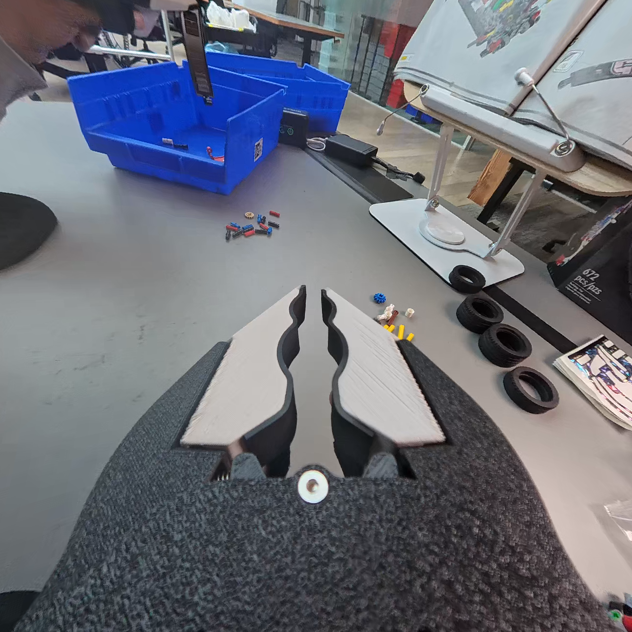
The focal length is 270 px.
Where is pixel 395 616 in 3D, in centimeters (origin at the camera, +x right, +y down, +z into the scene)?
(1.1, 4.3, 3.8)

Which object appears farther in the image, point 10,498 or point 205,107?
point 205,107

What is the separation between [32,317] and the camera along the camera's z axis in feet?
0.748

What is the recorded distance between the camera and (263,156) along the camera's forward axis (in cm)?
51.1

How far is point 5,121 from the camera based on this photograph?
1.478ft

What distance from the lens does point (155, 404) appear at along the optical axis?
0.072m

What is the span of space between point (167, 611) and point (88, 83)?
1.803ft

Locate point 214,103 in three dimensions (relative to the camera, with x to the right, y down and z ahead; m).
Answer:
(-0.210, -0.440, 0.549)

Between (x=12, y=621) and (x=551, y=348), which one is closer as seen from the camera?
(x=12, y=621)

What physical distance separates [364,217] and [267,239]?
17.9 centimetres

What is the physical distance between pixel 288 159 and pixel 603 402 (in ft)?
1.961

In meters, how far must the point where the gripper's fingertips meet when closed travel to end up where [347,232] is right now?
0.273

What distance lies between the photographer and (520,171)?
1607 mm

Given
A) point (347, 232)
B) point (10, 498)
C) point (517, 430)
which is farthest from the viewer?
point (347, 232)

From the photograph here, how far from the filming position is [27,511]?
151 mm

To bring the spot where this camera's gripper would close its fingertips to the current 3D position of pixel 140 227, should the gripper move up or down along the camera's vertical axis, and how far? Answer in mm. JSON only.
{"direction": "up", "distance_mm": 95}

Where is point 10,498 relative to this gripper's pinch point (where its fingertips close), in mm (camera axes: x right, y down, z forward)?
(-176, 119, 0)

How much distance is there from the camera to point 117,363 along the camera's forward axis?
21.4cm

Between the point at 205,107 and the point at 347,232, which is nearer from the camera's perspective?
the point at 347,232

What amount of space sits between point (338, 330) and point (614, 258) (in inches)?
17.02

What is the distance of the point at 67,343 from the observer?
0.218 m

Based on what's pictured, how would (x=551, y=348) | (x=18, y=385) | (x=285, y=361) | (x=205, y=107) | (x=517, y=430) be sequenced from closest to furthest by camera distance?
(x=285, y=361) < (x=18, y=385) < (x=517, y=430) < (x=551, y=348) < (x=205, y=107)

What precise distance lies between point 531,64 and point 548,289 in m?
0.275

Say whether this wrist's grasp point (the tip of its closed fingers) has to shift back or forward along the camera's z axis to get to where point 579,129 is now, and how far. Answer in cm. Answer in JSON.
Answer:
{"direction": "forward", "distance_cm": 7.4}

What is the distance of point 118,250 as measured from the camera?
29.7 centimetres

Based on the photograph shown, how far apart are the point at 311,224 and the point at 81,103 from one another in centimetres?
33.8

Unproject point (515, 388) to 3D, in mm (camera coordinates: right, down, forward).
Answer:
(185, 67, 246)
